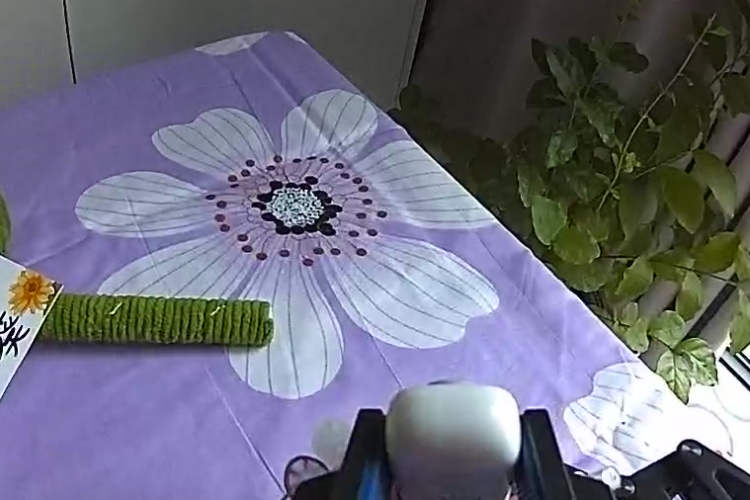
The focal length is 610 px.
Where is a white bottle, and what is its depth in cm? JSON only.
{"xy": [455, 436], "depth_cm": 10.7}
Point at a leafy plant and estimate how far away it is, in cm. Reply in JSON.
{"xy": [614, 191], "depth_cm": 62.2}
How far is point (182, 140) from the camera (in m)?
0.374
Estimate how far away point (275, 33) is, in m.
0.486
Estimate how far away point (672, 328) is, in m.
0.611
